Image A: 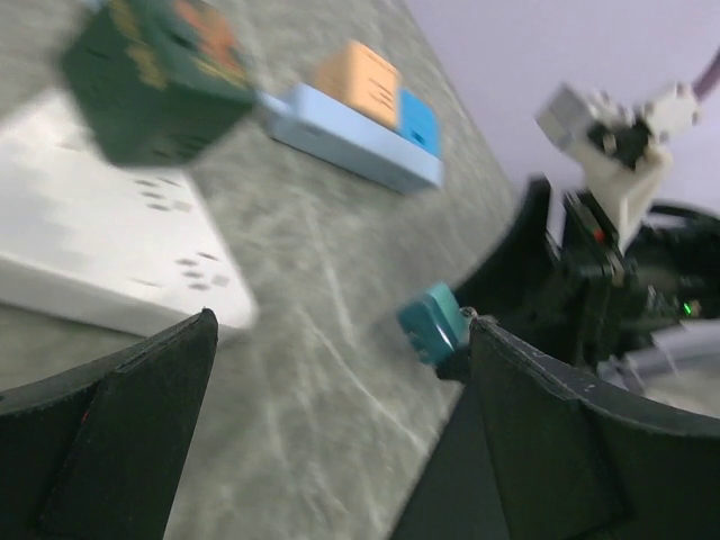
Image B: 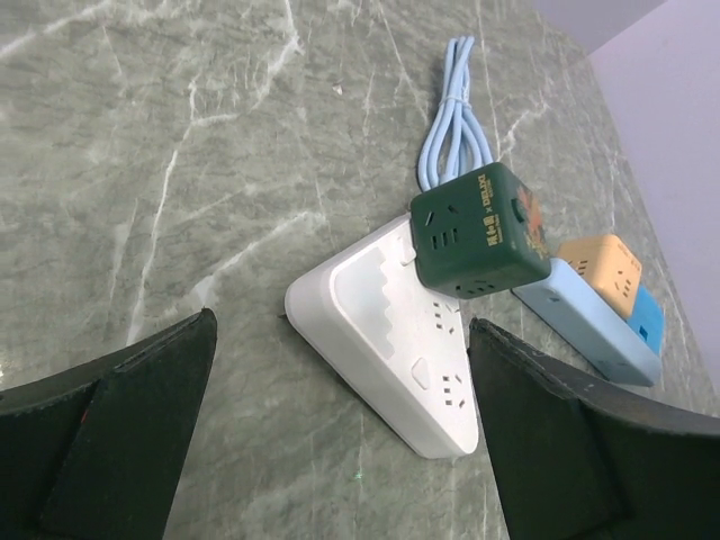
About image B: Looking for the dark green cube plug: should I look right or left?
right

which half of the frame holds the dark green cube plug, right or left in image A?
left

